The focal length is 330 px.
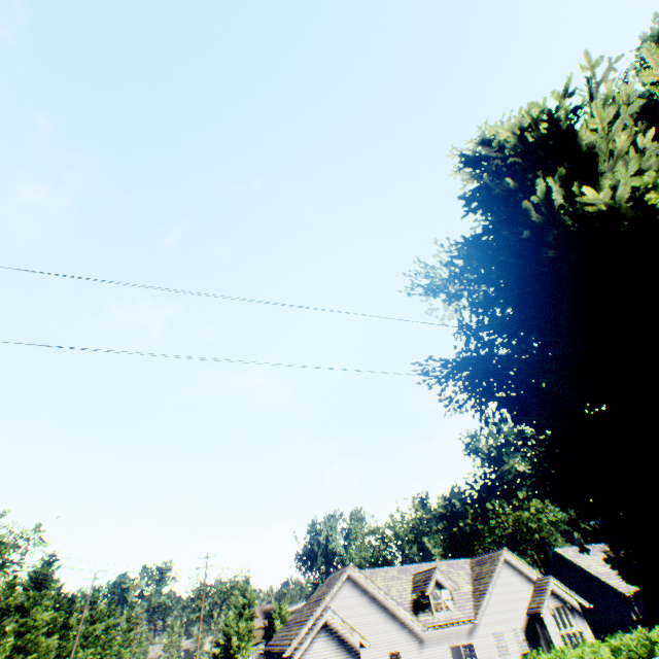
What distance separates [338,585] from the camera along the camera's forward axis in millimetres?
24797

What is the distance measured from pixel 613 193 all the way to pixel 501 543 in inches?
3326

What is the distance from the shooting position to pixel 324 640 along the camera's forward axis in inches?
863

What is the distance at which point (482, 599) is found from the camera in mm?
26859

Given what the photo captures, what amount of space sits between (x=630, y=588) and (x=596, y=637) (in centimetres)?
563

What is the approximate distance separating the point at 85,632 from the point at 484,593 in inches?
1995

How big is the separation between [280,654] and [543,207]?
29976 millimetres

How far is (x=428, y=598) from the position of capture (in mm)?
26578

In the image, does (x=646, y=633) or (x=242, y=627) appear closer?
(x=646, y=633)

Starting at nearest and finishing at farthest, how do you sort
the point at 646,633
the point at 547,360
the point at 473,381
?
the point at 547,360 → the point at 473,381 → the point at 646,633

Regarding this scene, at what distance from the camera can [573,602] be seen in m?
28.0

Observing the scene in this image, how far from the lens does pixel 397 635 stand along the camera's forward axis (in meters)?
24.1

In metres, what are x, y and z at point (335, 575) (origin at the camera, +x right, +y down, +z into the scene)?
(0.47, 20.50, 27.50)

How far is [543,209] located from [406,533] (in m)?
91.7

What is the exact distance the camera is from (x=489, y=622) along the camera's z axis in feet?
86.3

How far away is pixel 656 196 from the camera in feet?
10.6

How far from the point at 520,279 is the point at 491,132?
3.48 m

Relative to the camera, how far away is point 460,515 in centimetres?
7950

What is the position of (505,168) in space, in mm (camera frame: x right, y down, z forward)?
(2843, -2610, 5336)

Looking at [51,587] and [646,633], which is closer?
[646,633]

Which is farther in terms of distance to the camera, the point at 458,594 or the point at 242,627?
the point at 242,627

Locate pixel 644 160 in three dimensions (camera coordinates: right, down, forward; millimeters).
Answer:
(3798, -2045, 3979)

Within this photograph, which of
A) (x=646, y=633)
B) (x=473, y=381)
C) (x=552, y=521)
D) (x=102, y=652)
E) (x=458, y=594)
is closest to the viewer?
(x=473, y=381)
